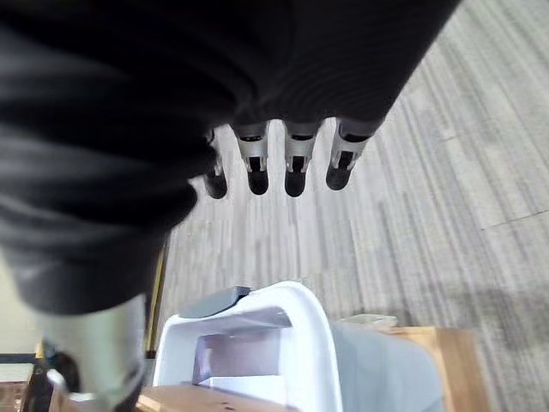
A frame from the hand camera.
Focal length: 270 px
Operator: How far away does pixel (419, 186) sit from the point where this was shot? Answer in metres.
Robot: That's 0.652 m.
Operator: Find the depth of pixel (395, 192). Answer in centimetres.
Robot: 69.4 cm or so.
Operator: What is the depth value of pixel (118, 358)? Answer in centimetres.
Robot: 9.3 cm, roughly.
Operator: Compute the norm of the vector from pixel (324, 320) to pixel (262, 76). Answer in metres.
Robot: approx 0.206 m
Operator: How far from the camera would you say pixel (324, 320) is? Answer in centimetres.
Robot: Roughly 22.6 cm from the viewpoint.
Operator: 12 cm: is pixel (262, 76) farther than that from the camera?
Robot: no
